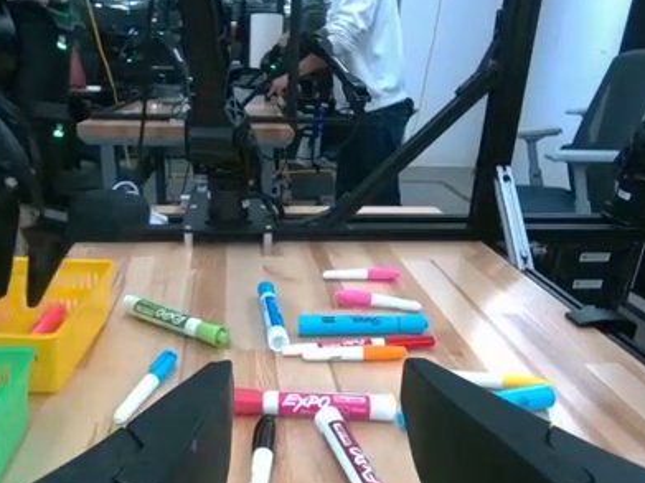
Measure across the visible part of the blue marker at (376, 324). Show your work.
Physical size ~ 12.3 cm
Opposite edges: (297, 324), (428, 324)
Size in pixels = 428 - 297 = 131 px
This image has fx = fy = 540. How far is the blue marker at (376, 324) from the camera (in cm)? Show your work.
Distance = focal length * physical size / size in pixels = 540 * 12.3 / 131 = 50.7 cm
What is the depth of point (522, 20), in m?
0.64
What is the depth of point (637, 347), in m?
0.48
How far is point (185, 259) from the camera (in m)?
0.67
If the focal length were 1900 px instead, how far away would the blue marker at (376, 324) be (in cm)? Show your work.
Distance = focal length * physical size / size in pixels = 1900 * 12.3 / 131 = 178.4 cm
